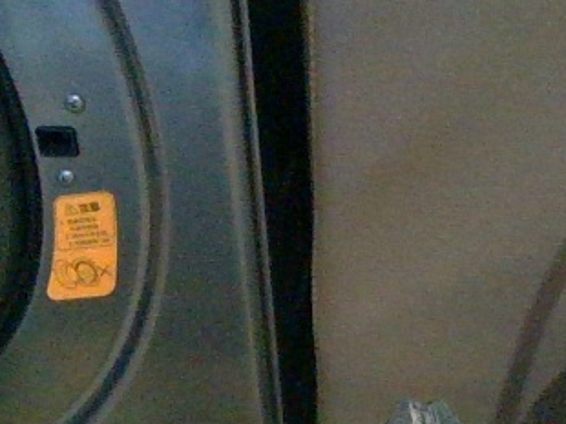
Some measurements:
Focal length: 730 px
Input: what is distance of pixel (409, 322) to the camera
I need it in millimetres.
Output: About 400mm.
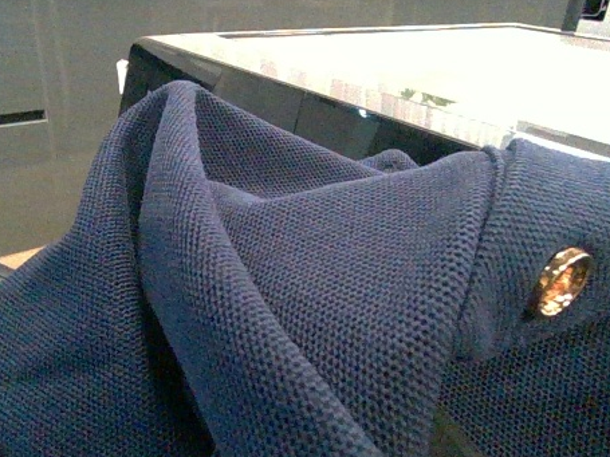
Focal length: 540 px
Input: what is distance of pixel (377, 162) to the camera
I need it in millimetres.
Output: About 138mm.
